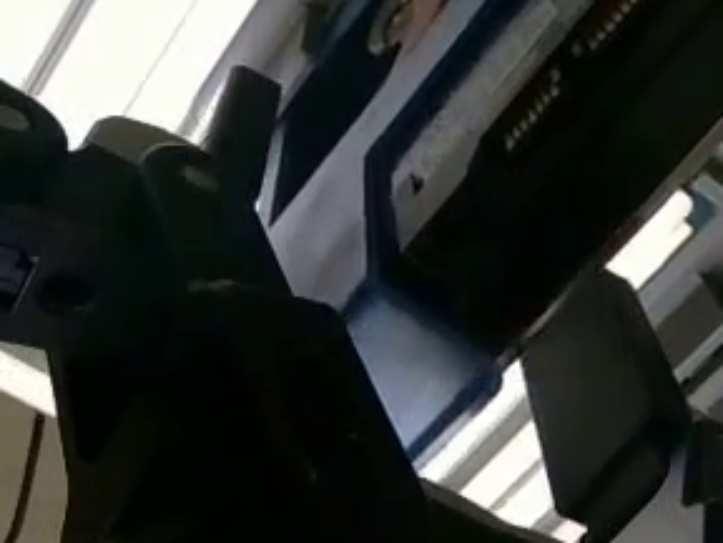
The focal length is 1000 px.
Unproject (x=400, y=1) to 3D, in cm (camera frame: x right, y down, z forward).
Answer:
(0.8, -5.4, 19.8)

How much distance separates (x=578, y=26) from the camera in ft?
0.355

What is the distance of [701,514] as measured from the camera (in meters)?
0.098

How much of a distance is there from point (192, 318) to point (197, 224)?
1.9 cm

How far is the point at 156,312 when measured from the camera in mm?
98

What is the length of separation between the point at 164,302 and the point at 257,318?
1.1 centimetres

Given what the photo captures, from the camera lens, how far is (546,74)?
0.109 meters

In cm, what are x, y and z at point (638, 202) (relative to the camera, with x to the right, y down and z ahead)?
(3.2, -0.8, 11.3)

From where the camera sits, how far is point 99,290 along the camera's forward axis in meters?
0.103

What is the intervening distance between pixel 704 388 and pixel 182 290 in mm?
217

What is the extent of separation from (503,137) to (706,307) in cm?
18.3

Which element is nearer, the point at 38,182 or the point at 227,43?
the point at 38,182

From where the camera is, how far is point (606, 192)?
0.369 feet

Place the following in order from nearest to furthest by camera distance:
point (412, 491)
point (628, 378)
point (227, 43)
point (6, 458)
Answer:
1. point (412, 491)
2. point (628, 378)
3. point (227, 43)
4. point (6, 458)

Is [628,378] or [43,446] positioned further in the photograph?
[43,446]

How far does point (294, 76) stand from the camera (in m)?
0.240

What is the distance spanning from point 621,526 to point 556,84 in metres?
0.054

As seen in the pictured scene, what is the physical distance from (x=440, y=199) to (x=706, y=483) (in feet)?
0.142

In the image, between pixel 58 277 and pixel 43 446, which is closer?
pixel 58 277

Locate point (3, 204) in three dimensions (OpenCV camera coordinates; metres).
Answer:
(-0.035, -0.007, 0.097)

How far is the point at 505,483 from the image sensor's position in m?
0.333

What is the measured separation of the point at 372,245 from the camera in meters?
0.123

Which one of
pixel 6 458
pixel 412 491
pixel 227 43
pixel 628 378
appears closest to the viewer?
pixel 412 491
